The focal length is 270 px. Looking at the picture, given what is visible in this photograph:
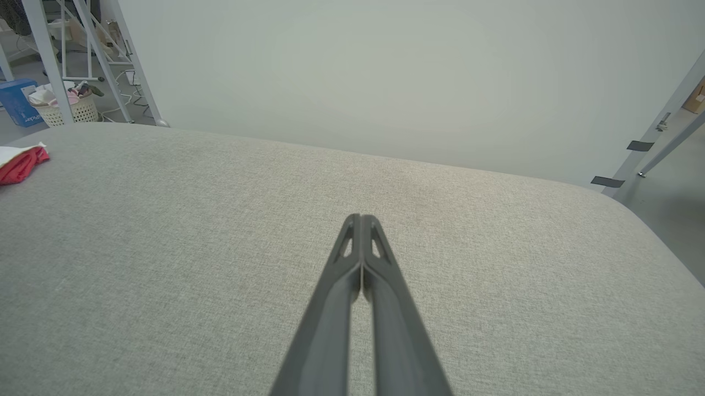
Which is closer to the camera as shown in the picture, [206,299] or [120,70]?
[206,299]

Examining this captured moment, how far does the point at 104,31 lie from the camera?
205.8cm

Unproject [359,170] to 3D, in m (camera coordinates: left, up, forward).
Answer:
(-0.012, 0.040, 0.407)

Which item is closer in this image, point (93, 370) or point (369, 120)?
point (93, 370)

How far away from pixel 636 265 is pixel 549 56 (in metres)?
0.376

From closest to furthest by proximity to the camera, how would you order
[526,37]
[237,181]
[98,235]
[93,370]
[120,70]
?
[93,370]
[98,235]
[237,181]
[526,37]
[120,70]

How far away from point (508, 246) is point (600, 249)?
0.393 feet

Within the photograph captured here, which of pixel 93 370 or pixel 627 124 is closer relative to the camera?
pixel 93 370

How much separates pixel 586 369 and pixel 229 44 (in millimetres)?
772

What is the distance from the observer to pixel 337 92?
1.994ft

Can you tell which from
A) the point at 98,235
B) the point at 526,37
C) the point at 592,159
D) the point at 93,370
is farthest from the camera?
the point at 592,159

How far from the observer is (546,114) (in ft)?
1.746

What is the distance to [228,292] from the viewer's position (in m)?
0.232

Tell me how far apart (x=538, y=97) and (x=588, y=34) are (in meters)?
0.120

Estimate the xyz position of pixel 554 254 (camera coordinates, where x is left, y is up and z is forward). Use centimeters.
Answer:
(-22.3, -6.4, 29.3)

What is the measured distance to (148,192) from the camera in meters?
0.328

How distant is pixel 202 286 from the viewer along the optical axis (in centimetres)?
23.6

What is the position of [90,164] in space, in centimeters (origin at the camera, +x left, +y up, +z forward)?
(37.2, 4.6, 37.2)

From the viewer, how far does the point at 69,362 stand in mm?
186

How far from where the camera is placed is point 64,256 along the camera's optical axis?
25.1 centimetres

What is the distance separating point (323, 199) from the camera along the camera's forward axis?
33.8 cm

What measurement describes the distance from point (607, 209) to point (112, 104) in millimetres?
2107

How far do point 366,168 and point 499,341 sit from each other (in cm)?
27.5
